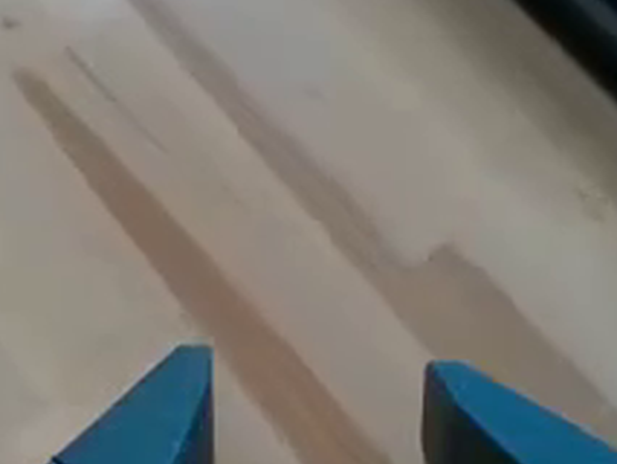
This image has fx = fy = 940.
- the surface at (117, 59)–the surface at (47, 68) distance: 21 mm.
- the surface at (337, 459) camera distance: 240 mm.
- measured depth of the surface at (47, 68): 275 mm.
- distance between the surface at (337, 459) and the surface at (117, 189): 95 mm.
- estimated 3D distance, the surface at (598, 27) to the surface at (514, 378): 108 mm.
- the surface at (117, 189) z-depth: 263 mm.
